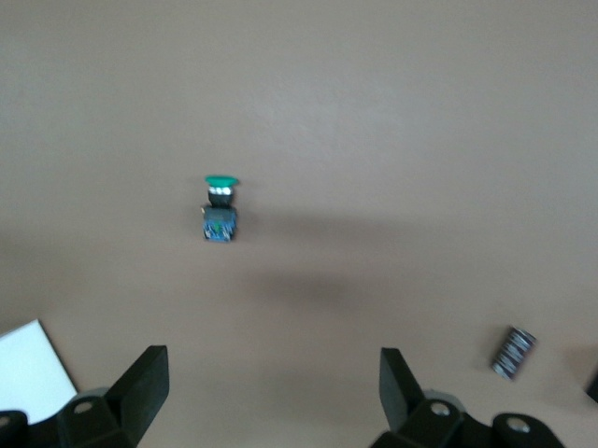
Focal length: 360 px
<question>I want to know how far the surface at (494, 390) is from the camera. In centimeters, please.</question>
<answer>48 cm</answer>
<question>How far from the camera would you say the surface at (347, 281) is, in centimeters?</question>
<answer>47 cm</answer>
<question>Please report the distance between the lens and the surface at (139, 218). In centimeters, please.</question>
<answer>47 cm</answer>
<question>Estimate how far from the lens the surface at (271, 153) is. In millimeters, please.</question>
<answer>448 mm</answer>
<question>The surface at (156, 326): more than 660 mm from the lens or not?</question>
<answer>No</answer>
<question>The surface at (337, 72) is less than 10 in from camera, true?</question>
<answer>No</answer>
